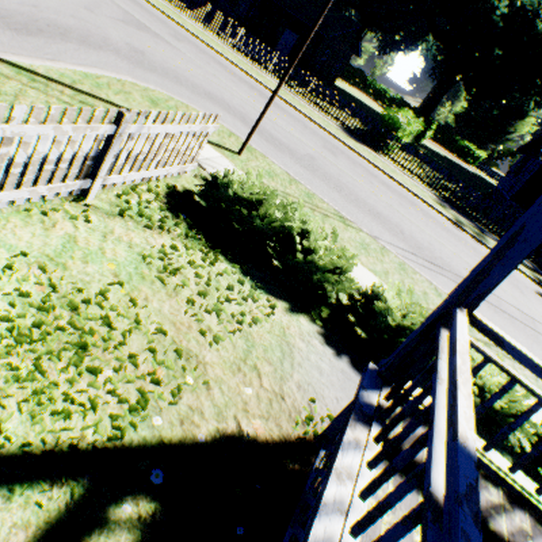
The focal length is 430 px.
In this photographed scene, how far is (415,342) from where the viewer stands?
3887mm

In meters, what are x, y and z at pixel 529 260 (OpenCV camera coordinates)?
(12.14, -0.57, 20.31)

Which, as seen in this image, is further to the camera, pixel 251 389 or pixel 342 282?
pixel 342 282

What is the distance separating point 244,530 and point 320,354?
2.54 meters

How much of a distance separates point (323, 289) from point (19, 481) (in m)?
4.35

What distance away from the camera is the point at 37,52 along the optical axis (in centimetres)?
822

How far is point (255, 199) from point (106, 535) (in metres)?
4.57

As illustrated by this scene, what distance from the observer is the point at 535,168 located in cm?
3088

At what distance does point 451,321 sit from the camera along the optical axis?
343 centimetres

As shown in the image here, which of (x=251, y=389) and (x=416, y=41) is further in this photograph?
(x=416, y=41)

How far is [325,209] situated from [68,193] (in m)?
6.13

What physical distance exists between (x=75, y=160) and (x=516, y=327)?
11.2 meters

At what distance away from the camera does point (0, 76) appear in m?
6.47

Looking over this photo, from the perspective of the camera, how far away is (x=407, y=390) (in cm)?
340

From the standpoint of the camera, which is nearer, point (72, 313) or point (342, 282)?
point (72, 313)

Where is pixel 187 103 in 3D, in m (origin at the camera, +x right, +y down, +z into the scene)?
(-2.12, -4.27, 10.55)

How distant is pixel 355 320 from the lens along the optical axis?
6283 millimetres

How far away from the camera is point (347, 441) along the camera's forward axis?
129 inches

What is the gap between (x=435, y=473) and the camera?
2.22m

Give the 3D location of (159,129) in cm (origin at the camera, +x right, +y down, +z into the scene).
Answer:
(-153, -195, 575)

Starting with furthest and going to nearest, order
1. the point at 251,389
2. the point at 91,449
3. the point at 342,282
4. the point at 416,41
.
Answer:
the point at 416,41 > the point at 342,282 > the point at 251,389 > the point at 91,449

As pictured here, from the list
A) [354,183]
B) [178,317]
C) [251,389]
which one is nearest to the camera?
[251,389]

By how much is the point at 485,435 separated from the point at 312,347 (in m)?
2.66
